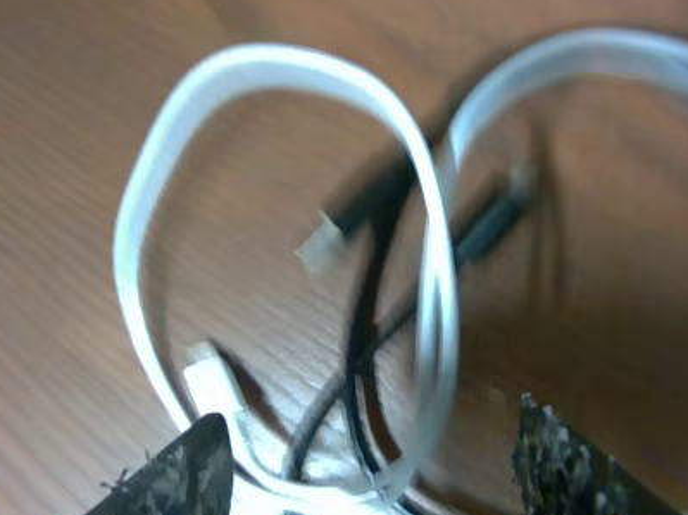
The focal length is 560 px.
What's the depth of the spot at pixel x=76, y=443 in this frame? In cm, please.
16.8 centimeters
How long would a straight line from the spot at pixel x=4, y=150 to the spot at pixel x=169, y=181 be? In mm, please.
67 millimeters
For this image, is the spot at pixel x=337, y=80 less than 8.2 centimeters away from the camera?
Nope
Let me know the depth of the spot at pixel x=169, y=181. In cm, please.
17.3 centimeters
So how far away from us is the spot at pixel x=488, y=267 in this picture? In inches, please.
5.6 inches
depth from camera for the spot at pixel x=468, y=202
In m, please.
0.147 meters
